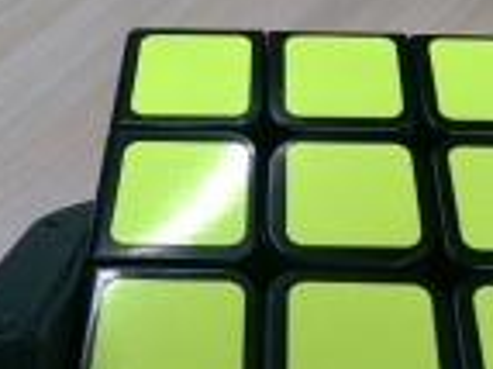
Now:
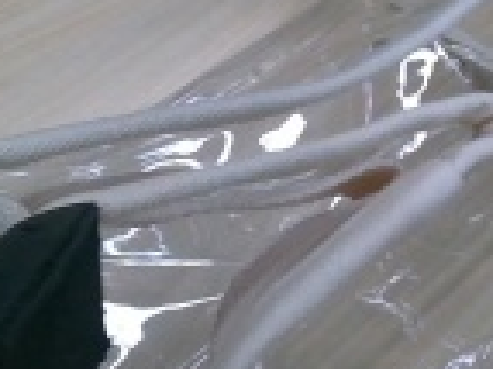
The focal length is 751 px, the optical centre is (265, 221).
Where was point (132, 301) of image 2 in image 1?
out of view
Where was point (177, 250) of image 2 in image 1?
out of view
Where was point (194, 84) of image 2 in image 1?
out of view
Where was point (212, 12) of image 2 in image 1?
out of view
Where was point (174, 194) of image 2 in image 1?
out of view
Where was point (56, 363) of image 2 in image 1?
on the gripper
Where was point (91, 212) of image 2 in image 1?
on the gripper
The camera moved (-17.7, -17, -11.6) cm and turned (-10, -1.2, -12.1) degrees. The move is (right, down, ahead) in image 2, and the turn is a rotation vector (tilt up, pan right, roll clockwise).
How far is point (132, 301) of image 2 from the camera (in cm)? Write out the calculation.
Same point in image 1: out of view, so can't triangulate
Depth ≈ 28.5 cm
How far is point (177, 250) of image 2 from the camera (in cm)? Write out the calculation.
Same point in image 1: out of view, so can't triangulate
Depth ≈ 29.5 cm
